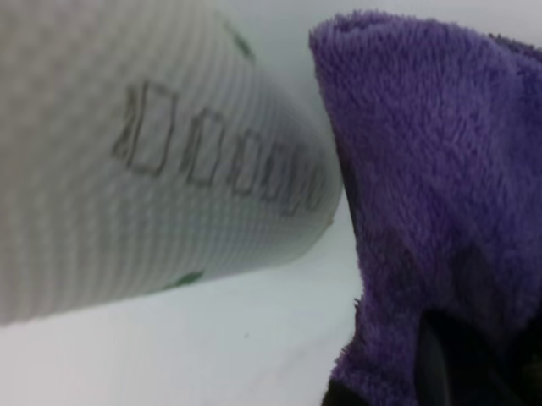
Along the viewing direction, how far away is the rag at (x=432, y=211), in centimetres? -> 11.5 cm.
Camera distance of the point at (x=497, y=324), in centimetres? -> 11.3 cm.
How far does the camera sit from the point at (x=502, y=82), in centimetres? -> 10.8 cm.
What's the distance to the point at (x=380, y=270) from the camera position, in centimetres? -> 12.1 cm.
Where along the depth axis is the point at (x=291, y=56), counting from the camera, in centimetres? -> 15.5 cm.
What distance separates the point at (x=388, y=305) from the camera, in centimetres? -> 12.1 cm.
